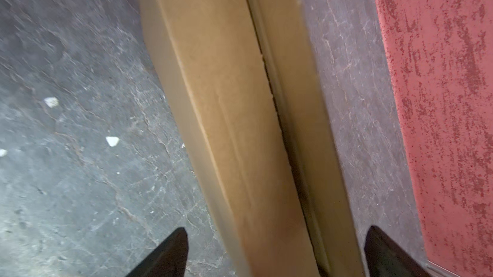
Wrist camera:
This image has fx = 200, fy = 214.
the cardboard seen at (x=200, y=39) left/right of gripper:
left
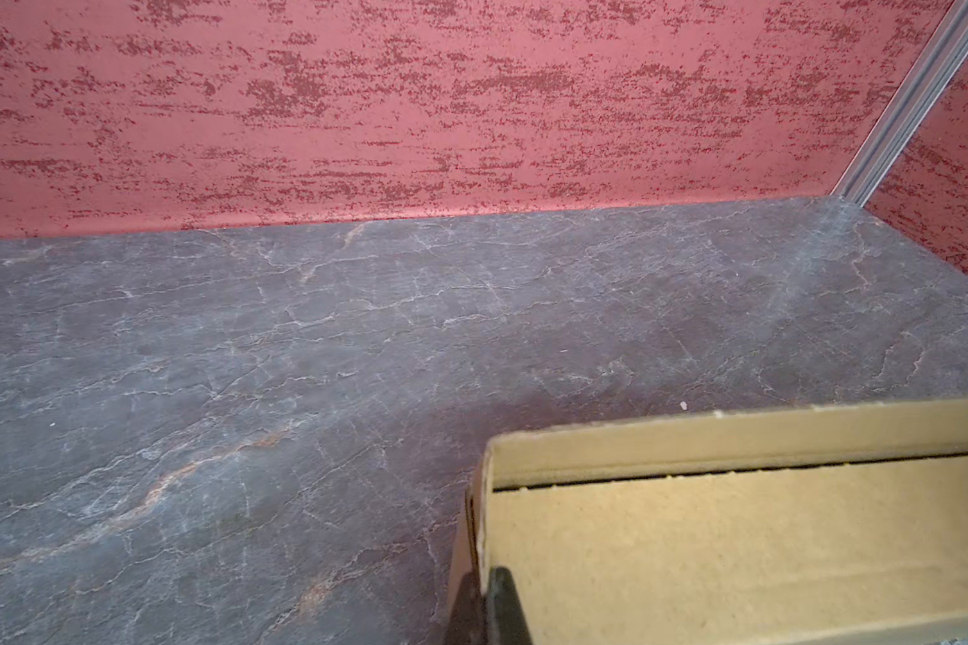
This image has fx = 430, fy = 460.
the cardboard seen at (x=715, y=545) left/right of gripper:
right
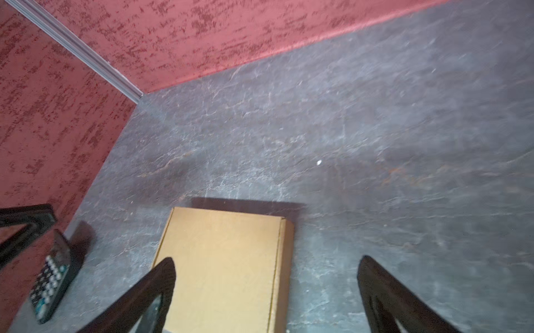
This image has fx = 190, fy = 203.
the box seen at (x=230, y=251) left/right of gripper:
left
